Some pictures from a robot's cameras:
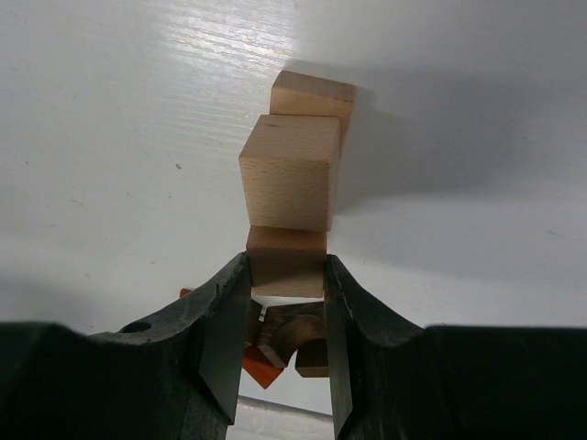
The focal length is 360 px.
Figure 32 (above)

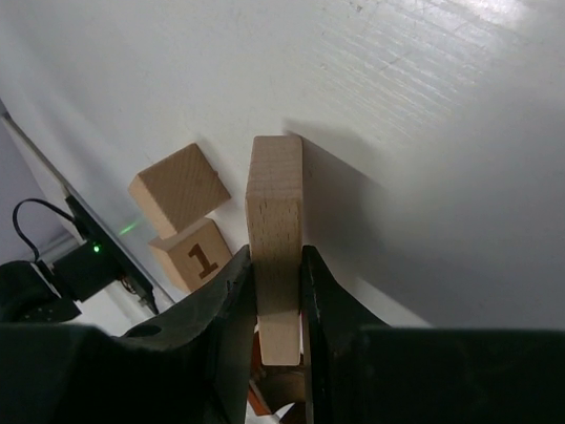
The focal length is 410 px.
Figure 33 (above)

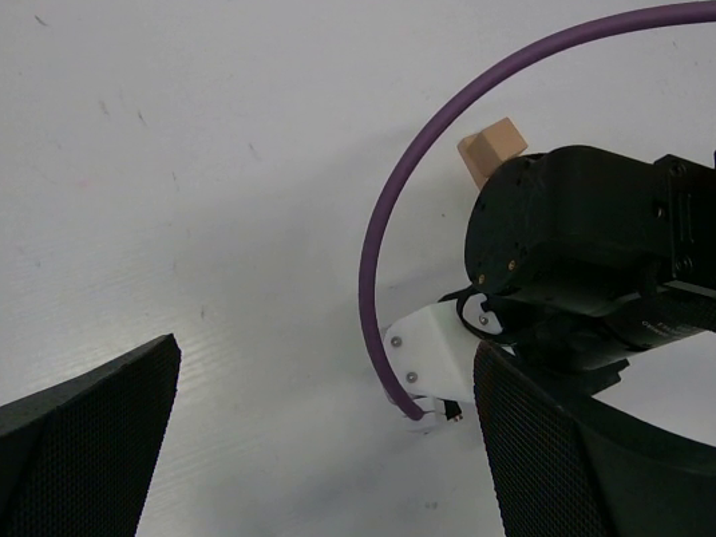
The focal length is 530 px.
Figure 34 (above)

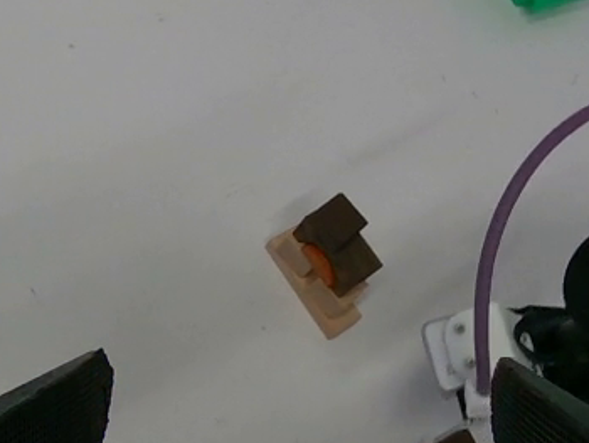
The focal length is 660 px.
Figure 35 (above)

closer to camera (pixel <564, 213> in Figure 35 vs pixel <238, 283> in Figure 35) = pixel <238, 283> in Figure 35
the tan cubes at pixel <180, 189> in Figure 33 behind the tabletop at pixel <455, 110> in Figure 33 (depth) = 9.5 cm
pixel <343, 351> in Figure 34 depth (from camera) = 38.3 cm
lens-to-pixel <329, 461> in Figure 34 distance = 35.9 cm
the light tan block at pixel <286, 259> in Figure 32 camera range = 13.6 cm
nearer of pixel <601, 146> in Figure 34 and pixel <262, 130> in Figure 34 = pixel <262, 130> in Figure 34
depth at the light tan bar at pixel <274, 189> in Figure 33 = 11.0 cm
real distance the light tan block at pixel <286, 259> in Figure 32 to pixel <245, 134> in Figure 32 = 5.9 cm
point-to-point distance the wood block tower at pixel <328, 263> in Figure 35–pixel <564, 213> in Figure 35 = 31.6 cm
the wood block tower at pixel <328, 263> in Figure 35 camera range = 46.4 cm
